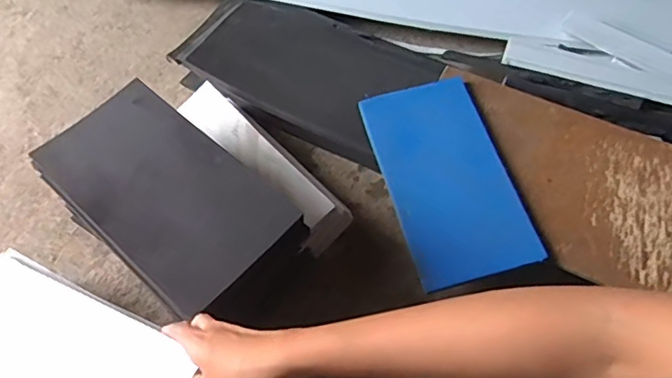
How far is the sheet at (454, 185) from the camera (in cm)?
71.6
